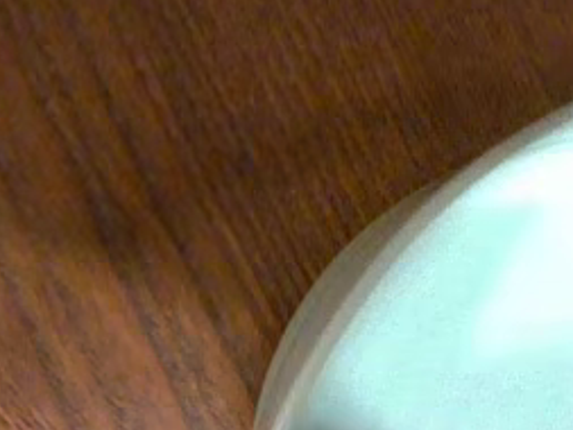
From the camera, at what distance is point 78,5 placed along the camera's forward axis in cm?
11.0

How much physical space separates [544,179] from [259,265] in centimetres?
4.9

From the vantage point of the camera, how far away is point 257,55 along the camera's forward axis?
11.8 cm

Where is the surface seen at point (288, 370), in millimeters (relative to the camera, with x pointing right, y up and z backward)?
(0, -25, -119)

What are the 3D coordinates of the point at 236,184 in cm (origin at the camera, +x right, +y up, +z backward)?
(-0.8, 0.5, -11.8)

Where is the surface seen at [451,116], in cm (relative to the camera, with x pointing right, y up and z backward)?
(2.8, 1.7, -12.6)

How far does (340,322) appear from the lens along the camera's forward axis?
0.387 ft

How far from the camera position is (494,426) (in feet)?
0.422

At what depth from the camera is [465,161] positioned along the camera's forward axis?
127 mm

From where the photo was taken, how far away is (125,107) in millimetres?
113

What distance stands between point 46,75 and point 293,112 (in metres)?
0.039

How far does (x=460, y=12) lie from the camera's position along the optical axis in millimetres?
125

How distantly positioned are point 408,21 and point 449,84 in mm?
13

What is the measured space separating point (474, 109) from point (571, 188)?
0.068ft

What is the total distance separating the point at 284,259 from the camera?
0.121 meters

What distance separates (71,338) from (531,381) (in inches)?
3.09

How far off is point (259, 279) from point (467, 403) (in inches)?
1.67

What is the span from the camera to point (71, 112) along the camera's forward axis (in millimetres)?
111
